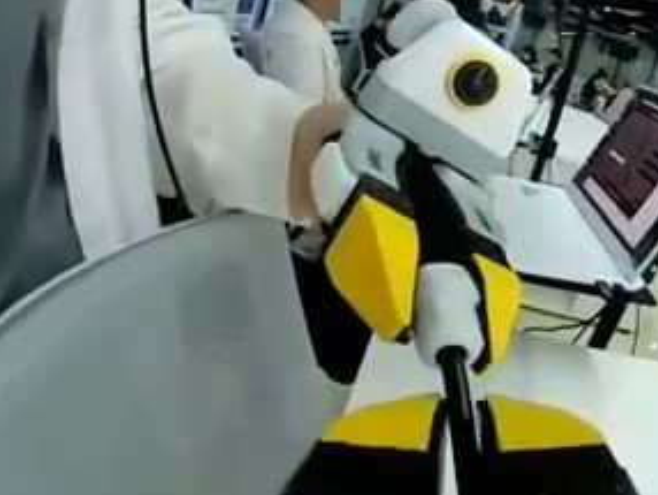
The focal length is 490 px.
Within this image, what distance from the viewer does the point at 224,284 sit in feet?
1.158

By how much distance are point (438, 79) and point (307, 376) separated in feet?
1.050

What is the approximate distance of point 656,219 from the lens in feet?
1.661

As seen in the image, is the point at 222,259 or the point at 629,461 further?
the point at 629,461

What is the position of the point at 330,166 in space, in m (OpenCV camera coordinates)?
(0.000, -0.031, 0.186)

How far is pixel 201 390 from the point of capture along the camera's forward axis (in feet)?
1.076

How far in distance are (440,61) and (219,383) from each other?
26.8 centimetres

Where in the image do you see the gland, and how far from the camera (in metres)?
[449,309], 0.129 metres

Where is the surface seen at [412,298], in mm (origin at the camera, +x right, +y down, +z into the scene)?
(23, 14, 136)

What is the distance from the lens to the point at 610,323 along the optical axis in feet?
2.333

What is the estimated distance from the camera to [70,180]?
0.256 meters

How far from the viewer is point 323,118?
0.275 m

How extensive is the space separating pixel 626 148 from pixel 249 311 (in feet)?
2.064

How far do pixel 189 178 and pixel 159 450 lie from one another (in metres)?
0.182

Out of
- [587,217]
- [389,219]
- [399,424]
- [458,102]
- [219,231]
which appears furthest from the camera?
[587,217]

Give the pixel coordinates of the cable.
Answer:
(470, 491)

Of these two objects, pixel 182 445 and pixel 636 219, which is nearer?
pixel 182 445

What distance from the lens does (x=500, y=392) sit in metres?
0.546

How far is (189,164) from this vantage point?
31.8 centimetres
